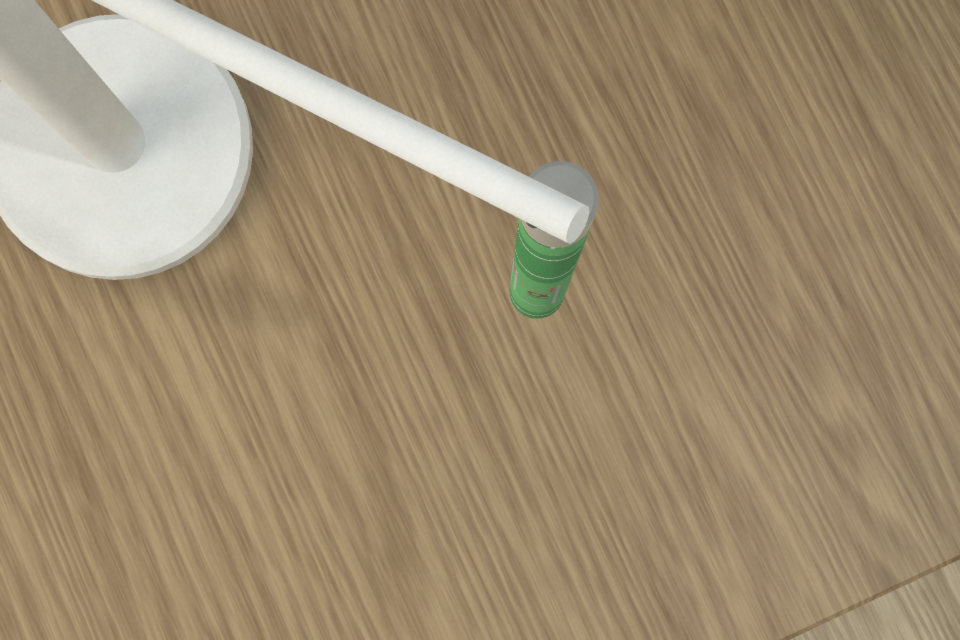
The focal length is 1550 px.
Q: Does the gap between the lens and the marker seen at (x=547, y=253) exceed 120mm?
A: Yes
Q: Measure the surface at (x=411, y=21) to the marker seen at (x=547, y=253), straight line. I need it in mm. Roughly is fine. Digits only.
A: 339
Q: If I drew a straight line from the surface at (x=201, y=194) to the surface at (x=152, y=207), how long would it be? I need it in mm. Roughly is fine. Digits only.
A: 19
Q: What's the camera's distance to the surface at (x=411, y=21)? I need it in mm. Roughly is fine. Digits only.
A: 621
Q: The surface at (x=97, y=273) from the surface at (x=349, y=25), distance? I need it in mm. Roughly is fine. Digits only.
A: 140
